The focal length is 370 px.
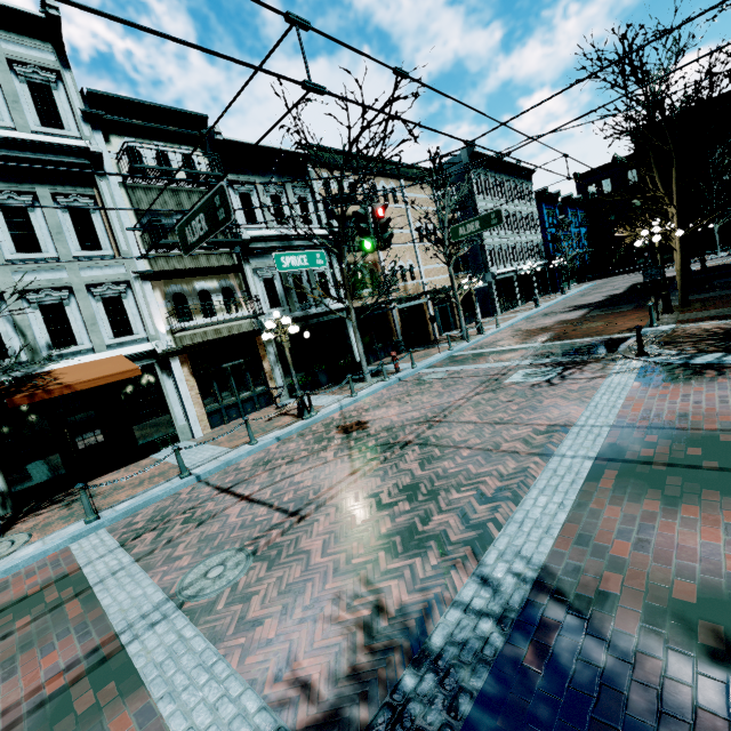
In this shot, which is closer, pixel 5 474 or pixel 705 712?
pixel 705 712

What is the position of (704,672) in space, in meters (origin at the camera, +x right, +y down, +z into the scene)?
(2.41, 2.18, 2.60)

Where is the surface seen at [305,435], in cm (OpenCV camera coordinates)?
(-177, 207, 1079)

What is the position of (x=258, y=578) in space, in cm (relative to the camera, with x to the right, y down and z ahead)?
(-142, 283, 485)

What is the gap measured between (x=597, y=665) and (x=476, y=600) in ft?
3.56

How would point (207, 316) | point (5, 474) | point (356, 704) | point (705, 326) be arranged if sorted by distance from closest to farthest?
point (356, 704)
point (5, 474)
point (705, 326)
point (207, 316)

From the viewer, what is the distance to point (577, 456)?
5.88m

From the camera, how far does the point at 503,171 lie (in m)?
34.3

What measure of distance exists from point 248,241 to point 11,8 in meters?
8.89

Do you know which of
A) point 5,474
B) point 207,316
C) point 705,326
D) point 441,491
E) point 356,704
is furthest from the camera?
point 207,316

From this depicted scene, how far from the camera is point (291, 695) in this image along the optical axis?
10.4 ft

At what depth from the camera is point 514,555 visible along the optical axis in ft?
13.5

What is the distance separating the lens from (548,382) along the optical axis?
10.1 metres

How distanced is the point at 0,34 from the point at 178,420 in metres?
12.7

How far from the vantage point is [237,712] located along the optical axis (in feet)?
10.3

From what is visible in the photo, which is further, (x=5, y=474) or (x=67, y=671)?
(x=5, y=474)

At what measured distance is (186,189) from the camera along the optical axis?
14461mm

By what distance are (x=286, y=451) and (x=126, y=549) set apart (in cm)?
401

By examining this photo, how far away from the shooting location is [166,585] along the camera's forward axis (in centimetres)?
521

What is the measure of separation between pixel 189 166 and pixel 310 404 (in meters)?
11.1

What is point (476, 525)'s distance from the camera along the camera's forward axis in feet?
15.8

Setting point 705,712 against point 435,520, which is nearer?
point 705,712

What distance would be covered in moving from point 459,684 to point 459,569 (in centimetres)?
128
